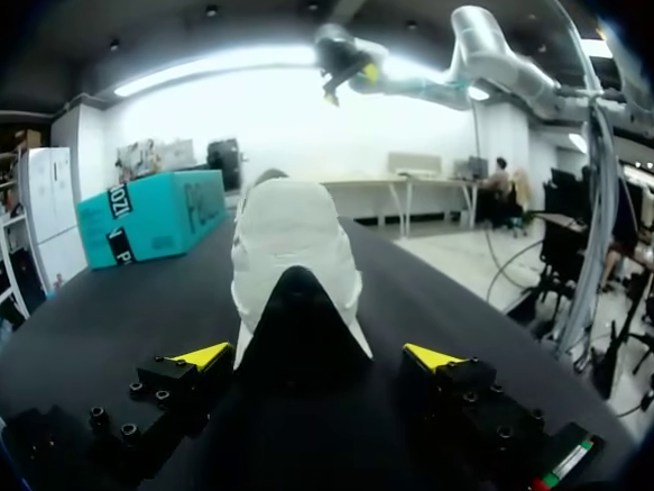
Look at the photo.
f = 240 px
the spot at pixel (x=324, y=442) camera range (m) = 0.09
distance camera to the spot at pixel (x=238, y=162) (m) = 2.53
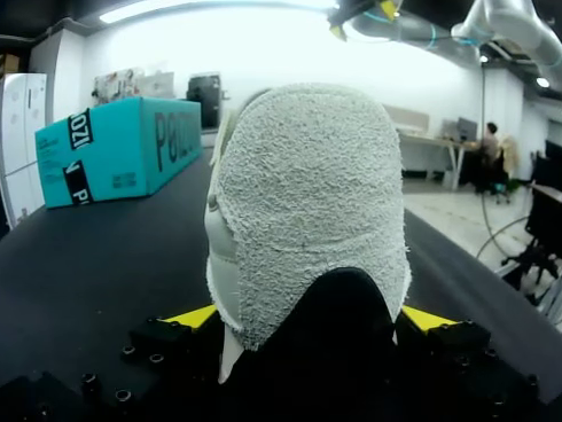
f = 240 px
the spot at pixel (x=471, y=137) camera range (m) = 3.14
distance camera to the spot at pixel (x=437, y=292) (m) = 0.14
